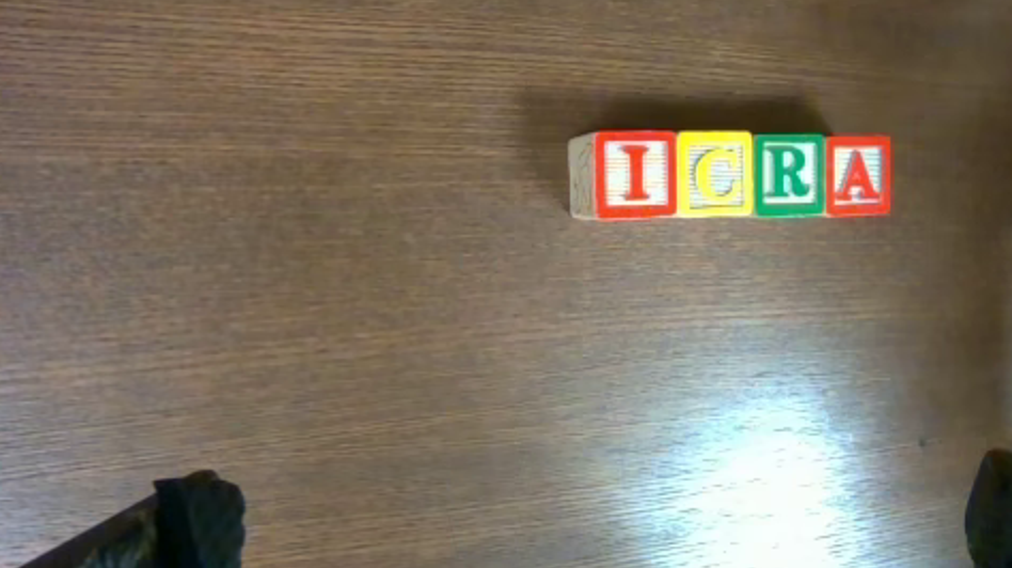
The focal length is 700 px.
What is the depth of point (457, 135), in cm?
24.7
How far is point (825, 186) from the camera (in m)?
0.262
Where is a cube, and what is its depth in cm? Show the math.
Position in the image: (861, 154)
Edges: (859, 137), (859, 214)
Apparent size = 214 − 137 = 77 px
True size ≈ 2.9 cm
Distance from the camera = focal length × true size ÷ apparent size = 700 × 2.9 ÷ 77 = 26.4 cm
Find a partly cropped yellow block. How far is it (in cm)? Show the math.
Position in the image: (714, 152)
Edges: (715, 131), (715, 216)
Apparent size = 216 − 131 = 85 px
True size ≈ 3.0 cm
Distance from the camera = focal length × true size ÷ apparent size = 700 × 3.0 ÷ 85 = 24.7 cm
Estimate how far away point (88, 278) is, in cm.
21.6
